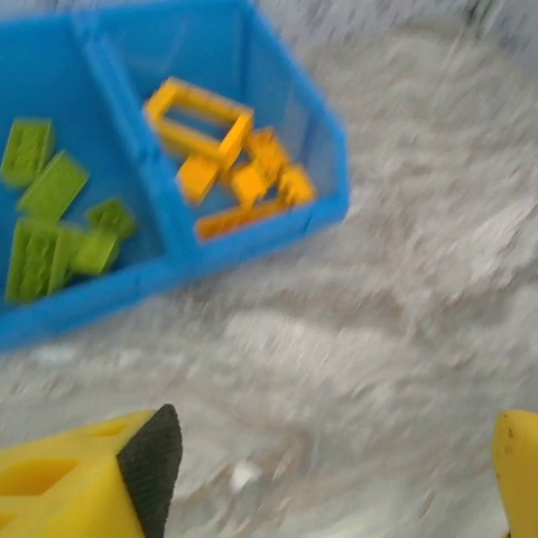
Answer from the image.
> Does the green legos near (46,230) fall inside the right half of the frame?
no
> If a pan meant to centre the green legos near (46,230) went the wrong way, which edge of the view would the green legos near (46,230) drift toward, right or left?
left
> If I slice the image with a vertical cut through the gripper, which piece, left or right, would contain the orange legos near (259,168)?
left
